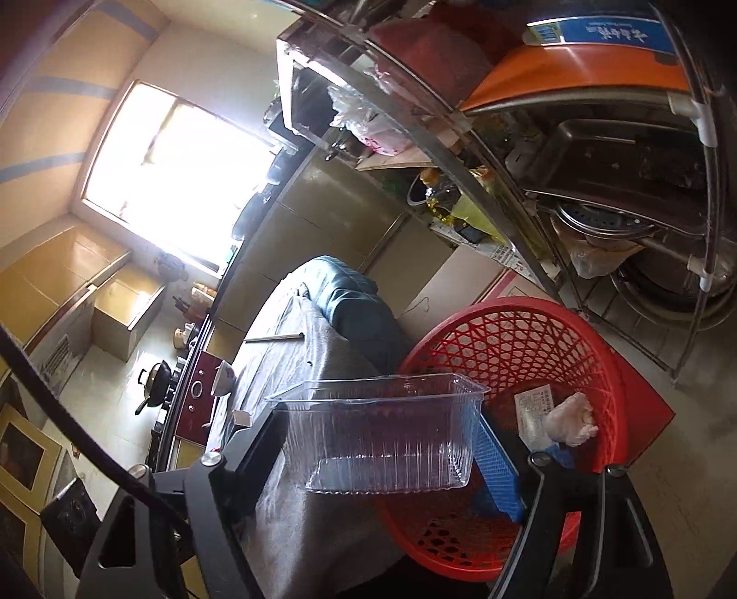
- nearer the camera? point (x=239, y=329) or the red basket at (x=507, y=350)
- The red basket at (x=507, y=350)
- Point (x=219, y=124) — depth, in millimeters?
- About 1507 millimeters
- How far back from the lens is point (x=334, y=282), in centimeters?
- About 42.7 centimeters
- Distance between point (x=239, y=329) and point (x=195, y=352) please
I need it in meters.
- About 0.451 meters
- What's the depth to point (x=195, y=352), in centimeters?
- About 132.4 centimeters
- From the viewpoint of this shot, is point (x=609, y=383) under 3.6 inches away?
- No
